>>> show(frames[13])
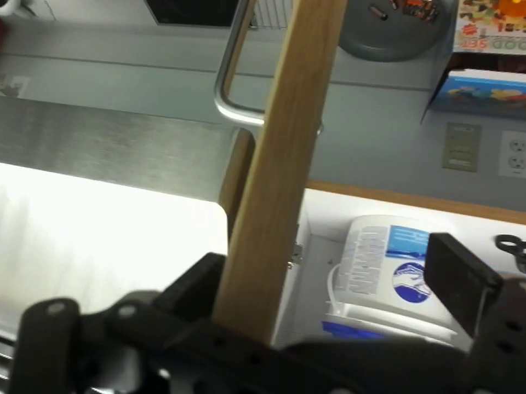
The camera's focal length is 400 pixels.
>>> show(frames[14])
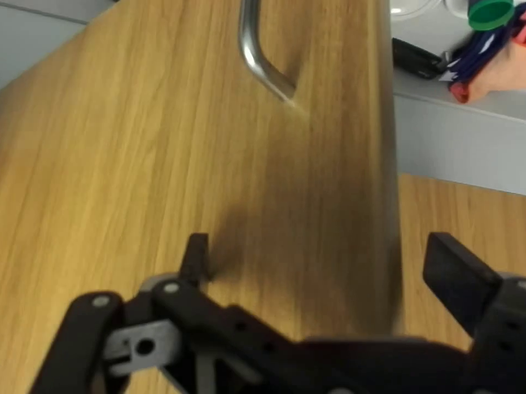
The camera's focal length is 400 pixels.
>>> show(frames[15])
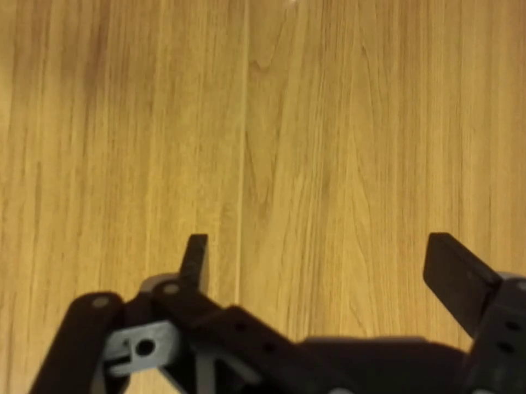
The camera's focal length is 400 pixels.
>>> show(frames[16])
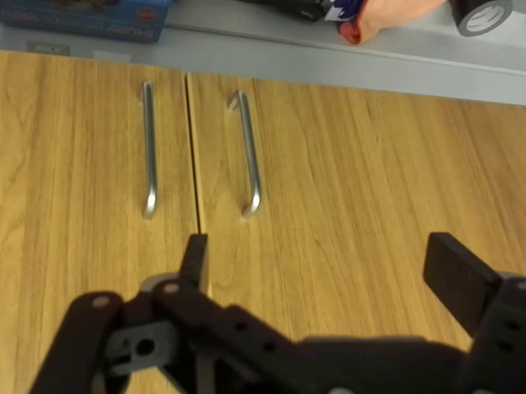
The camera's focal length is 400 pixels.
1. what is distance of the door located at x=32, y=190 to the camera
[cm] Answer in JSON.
{"result_cm": 27.1}
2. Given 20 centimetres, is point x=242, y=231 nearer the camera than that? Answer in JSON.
{"result": false}
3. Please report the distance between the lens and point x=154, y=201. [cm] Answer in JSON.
{"result_cm": 28.7}
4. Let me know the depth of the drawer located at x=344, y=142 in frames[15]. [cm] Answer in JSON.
{"result_cm": 28.5}
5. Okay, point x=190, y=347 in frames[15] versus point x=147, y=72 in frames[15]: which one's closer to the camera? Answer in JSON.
{"result": "point x=190, y=347 in frames[15]"}
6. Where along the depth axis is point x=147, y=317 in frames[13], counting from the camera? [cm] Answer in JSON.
{"result_cm": 10.6}
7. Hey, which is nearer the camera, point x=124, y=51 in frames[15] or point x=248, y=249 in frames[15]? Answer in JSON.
{"result": "point x=124, y=51 in frames[15]"}
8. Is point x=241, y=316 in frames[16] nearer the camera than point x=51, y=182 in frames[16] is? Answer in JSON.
{"result": true}
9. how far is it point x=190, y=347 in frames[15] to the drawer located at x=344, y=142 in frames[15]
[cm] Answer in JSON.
{"result_cm": 21.3}
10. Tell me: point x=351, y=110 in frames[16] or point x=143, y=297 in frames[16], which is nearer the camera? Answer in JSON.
{"result": "point x=143, y=297 in frames[16]"}
